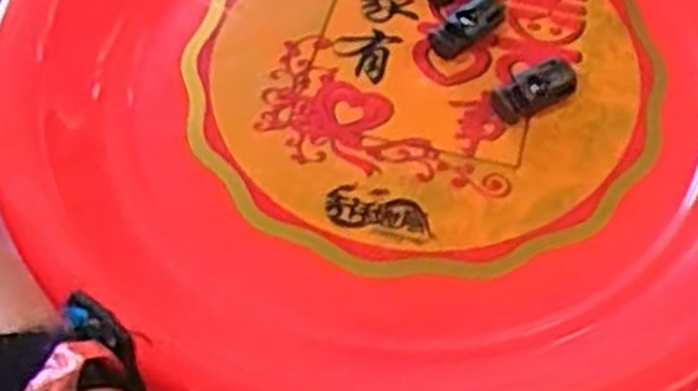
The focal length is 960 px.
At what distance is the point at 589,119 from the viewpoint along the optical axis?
0.307 m

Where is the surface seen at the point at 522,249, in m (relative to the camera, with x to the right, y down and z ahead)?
(0.052, 0.016, 0.287)

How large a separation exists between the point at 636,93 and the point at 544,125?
37 mm

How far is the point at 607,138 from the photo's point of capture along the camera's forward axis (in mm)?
304

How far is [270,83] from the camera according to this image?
31.9cm

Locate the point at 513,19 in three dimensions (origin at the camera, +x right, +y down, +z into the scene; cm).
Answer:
(5.7, -6.1, 32.7)

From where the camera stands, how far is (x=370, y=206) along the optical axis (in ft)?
0.964

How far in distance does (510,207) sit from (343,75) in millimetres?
73

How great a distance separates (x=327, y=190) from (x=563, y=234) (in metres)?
0.073

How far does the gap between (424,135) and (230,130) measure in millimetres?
62

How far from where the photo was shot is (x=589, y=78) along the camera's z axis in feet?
1.035

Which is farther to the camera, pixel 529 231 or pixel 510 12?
pixel 510 12

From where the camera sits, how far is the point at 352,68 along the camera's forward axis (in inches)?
12.64

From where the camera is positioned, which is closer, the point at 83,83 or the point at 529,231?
the point at 529,231

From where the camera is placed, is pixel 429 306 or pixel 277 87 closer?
pixel 429 306

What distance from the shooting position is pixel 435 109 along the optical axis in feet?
1.012

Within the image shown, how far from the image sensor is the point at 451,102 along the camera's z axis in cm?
31.0

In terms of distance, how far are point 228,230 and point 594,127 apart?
12.0 cm

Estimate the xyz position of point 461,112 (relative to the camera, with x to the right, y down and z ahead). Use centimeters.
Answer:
(3.6, -2.7, 30.8)

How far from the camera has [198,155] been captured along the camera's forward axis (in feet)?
1.007

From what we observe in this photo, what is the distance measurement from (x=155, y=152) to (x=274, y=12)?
65 millimetres
